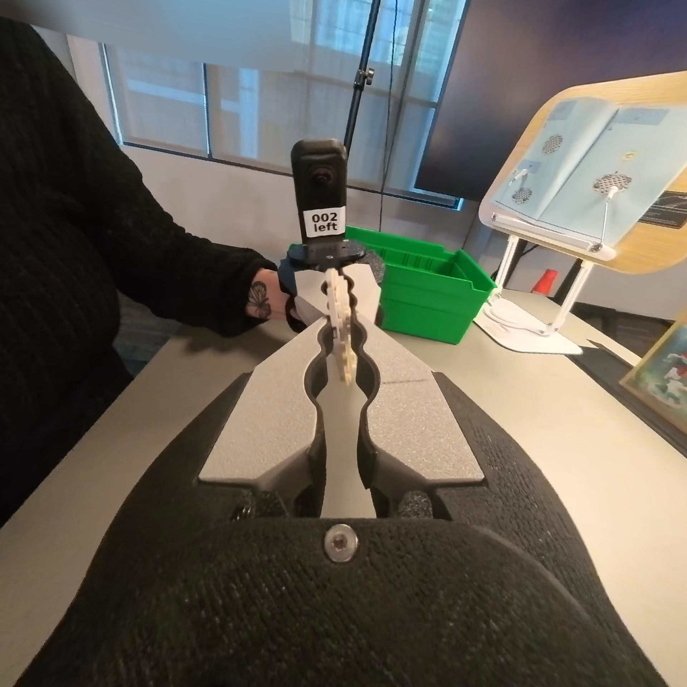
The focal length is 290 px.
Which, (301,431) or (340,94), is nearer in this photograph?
(301,431)

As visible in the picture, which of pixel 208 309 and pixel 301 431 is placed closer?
pixel 301 431

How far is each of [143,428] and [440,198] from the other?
302.0 centimetres

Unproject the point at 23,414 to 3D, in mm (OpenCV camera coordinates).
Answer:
(-202, 45, 182)

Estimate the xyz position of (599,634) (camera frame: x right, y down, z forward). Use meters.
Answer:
(0.038, 0.044, 0.043)

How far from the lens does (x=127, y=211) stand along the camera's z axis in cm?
30.0

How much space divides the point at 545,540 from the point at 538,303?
780mm

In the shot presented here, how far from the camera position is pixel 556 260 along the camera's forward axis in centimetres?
275.3

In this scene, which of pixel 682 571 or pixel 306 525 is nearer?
pixel 306 525

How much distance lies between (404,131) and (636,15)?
5.304 feet

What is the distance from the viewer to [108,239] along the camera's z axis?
0.299 meters

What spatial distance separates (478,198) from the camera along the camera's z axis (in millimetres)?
1342

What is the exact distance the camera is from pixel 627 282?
304.0cm

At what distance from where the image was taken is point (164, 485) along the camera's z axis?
63 mm

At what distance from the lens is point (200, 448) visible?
71 mm

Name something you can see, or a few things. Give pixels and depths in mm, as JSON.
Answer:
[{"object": "open booklet", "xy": [580, 193], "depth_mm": 433}, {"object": "studded white assembly", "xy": [344, 356], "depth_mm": 153}, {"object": "picture box", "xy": [665, 371], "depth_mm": 372}, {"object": "green bin", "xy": [427, 293], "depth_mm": 393}]

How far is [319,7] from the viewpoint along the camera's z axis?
203.1 cm

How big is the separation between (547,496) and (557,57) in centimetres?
169.2
